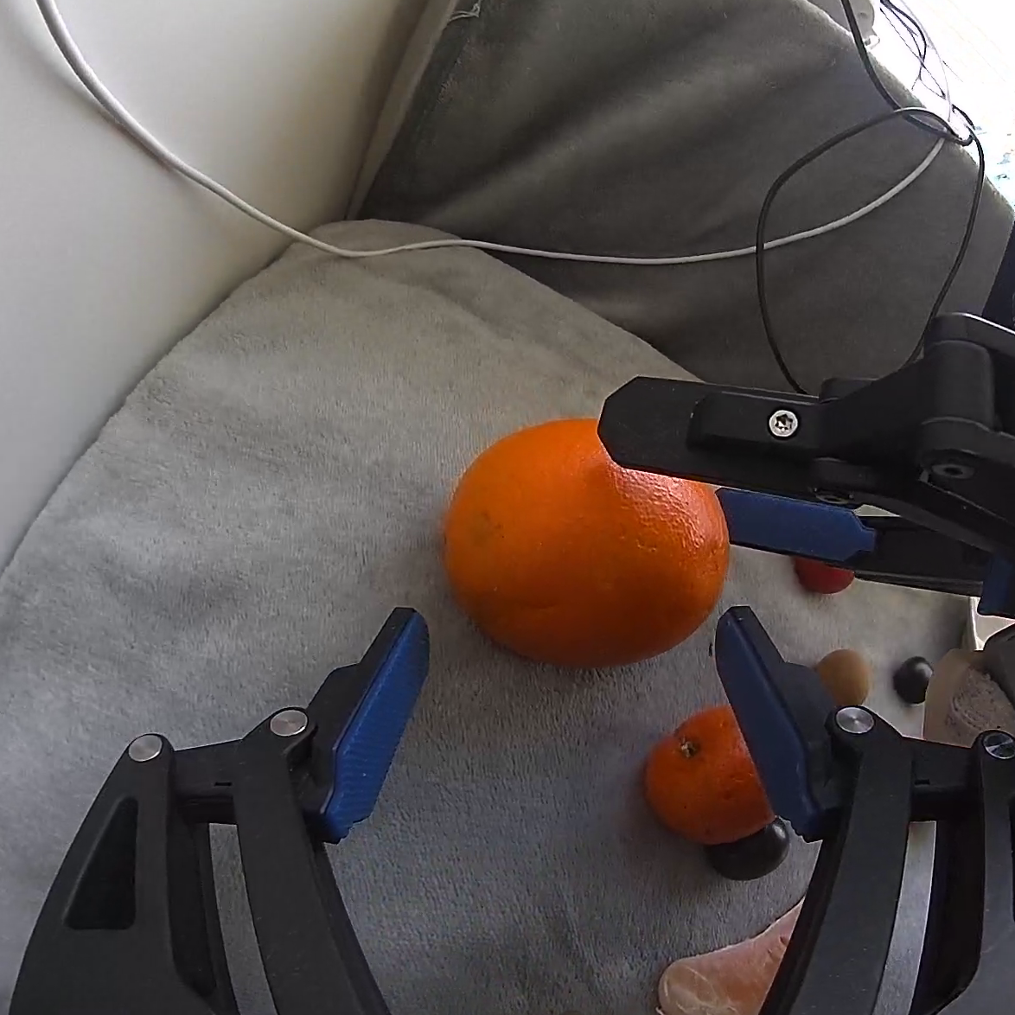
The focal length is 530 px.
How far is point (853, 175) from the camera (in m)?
0.19
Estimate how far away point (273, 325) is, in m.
0.16
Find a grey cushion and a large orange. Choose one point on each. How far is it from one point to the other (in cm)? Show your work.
Grey cushion: at (241, 528), depth ≈ 11.6 cm
Large orange: at (577, 559), depth ≈ 10.6 cm
Gap in the image plane ≈ 8.6 cm
Depth gap = 11.6 − 10.6 = 1.0 cm
Distance = √(gap in the image plane² + depth gap²) = √(8.6² + 1.0²) = 8.7 cm
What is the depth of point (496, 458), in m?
0.12
